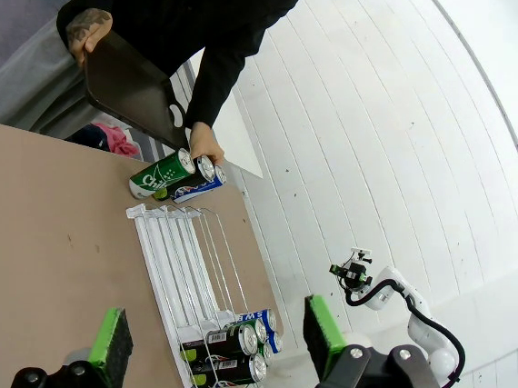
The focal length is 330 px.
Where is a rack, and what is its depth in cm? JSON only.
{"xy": [177, 238], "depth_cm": 71.5}
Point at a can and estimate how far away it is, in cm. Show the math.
Pixel: (177, 165)
Opposite edges: (155, 163), (166, 186)
Span in pixels = √((166 - 155)² + (186 - 163)²) = 25 px
Actual span ≈ 4.7 cm
Depth = focal length · actual span / span in pixels = 330 · 4.7 / 25 = 62.0 cm
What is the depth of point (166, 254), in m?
0.657
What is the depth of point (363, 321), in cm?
189.1
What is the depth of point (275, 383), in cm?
208.1
